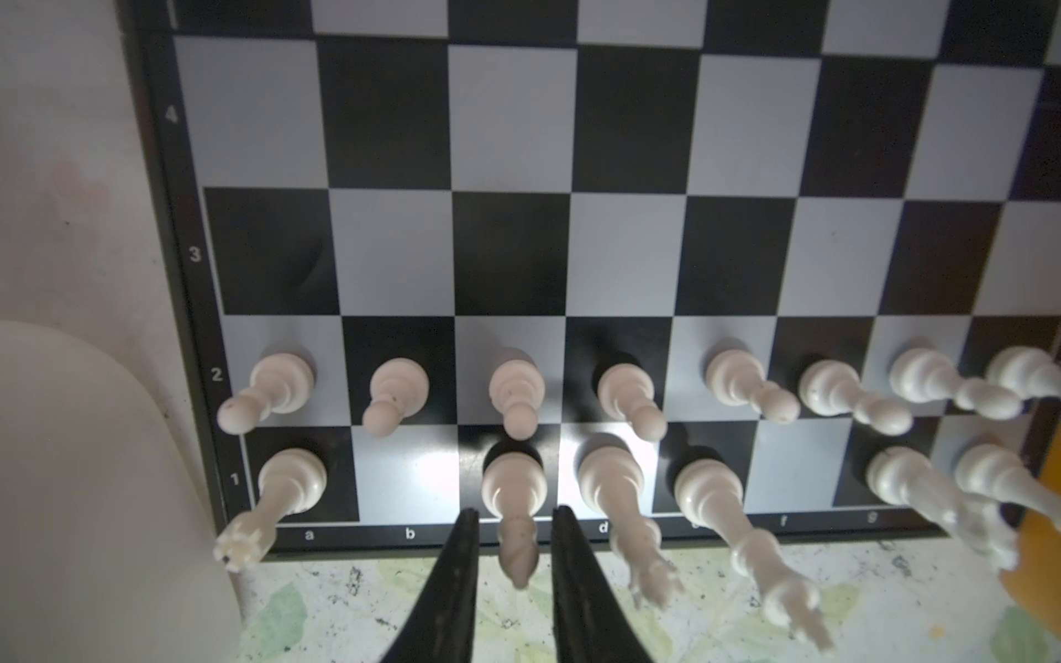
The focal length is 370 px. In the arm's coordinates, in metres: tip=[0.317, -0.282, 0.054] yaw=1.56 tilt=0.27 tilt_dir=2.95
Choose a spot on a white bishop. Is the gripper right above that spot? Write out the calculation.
White bishop: at (512, 487)
Where the gripper would land: (514, 535)
Gap right in the picture ≈ 0.000 m
Gap up in the picture ≈ 0.003 m
Picture right, in the arm's axes = (cos(yaw), sin(yaw)) = (cos(1.56), sin(1.56)) = (0.011, 1.000)
Picture up, in the arm's axes = (-sin(yaw), cos(yaw)) = (-1.000, 0.011)
Move = gap right * picture right + gap up * picture up = 0.000 * (0.011, 1.000) + 0.003 * (-1.000, 0.011) = (-0.003, 0.000) m
Target = tip + move = (0.317, -0.282) + (-0.003, 0.000) = (0.314, -0.282) m
Distance to move = sqrt((-0.003)^2 + 0.000^2) = 0.003 m
Lined up (within 0.02 m)? 0.003 < 0.02, so yes
